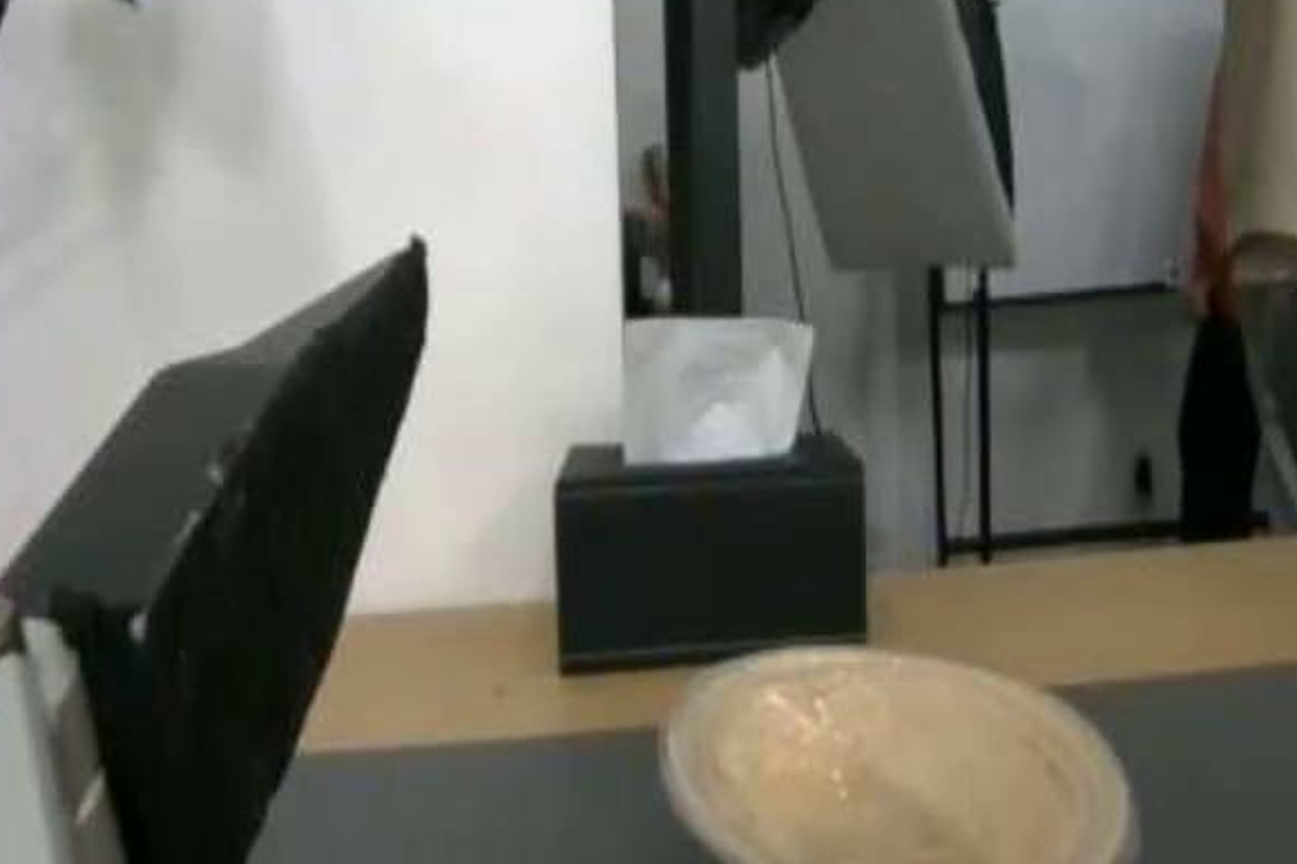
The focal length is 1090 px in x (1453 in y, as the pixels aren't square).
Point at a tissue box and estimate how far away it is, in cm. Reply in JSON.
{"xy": [688, 563], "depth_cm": 70.1}
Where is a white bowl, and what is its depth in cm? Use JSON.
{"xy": [927, 820], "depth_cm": 43.7}
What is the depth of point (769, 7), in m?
1.10
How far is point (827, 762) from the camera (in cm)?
46.4
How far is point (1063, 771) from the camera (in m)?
0.39
